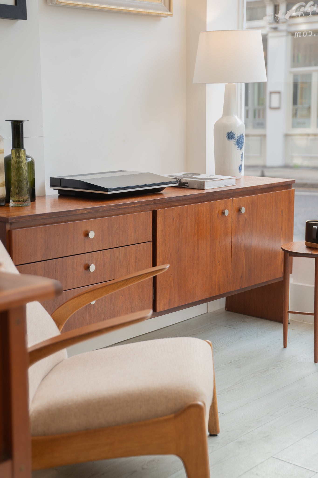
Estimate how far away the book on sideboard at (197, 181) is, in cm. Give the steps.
Edge pixels: (167, 176), (235, 182)
True size: about 31.2 cm
Size in pixels = sqrt((235 - 167)^2 + (182 - 176)^2) = 68 px
Focal length: about 540 px
Distance = focal length * true size / size in pixels = 540 * 31.2 / 68 = 247.8 cm
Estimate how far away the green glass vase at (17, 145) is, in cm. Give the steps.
Edge pixels: (27, 120), (30, 201)
True size: about 29.7 cm
Size in pixels = sqrt((30 - 27)^2 + (201 - 120)^2) = 81 px
Distance = focal length * true size / size in pixels = 540 * 29.7 / 81 = 198.0 cm
